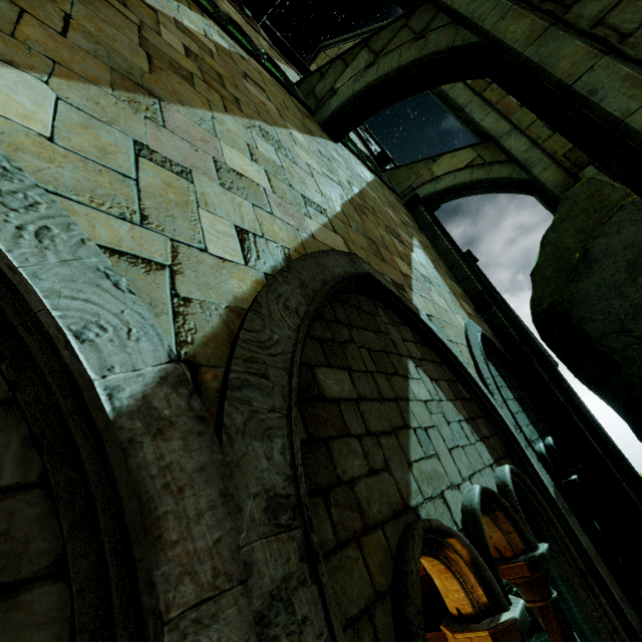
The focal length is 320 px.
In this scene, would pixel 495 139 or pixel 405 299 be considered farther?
pixel 495 139

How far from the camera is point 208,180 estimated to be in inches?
91.0

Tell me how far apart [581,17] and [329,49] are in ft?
46.2

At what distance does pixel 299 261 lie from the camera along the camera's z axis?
2.46 metres

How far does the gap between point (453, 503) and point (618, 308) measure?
206 inches

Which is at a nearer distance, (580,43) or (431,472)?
(431,472)

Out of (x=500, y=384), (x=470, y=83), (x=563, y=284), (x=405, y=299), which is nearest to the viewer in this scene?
(x=405, y=299)

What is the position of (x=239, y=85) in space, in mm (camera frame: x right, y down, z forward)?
(-1125, -3238, 4418)

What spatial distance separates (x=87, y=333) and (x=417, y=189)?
36.3 feet

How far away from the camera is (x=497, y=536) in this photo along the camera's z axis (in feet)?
8.40

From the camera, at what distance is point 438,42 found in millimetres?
5578

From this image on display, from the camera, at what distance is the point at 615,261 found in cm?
557

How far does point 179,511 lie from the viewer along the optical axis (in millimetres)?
933

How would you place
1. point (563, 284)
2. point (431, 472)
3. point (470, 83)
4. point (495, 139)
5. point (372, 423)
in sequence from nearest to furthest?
point (372, 423)
point (431, 472)
point (563, 284)
point (495, 139)
point (470, 83)

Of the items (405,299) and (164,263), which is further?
(405,299)

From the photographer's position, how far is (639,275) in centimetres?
526

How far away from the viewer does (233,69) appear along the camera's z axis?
4.70 m

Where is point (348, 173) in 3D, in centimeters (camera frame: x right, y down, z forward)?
(57, -304, 659)

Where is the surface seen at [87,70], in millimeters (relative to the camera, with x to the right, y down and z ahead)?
(-1470, -1578, 2023)

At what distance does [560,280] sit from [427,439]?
596 centimetres

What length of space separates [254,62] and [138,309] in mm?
7020

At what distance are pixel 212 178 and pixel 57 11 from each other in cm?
144

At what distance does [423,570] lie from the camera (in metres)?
8.33
